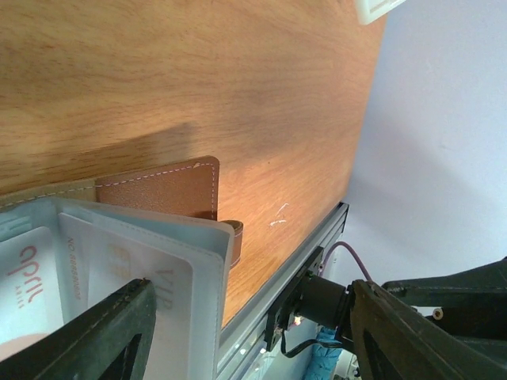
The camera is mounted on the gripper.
Q1. Compute the lateral displacement of the white credit card seen at (30, 305) from the center of the fingertips. No need to be exact.
A1. Left 0.07 metres

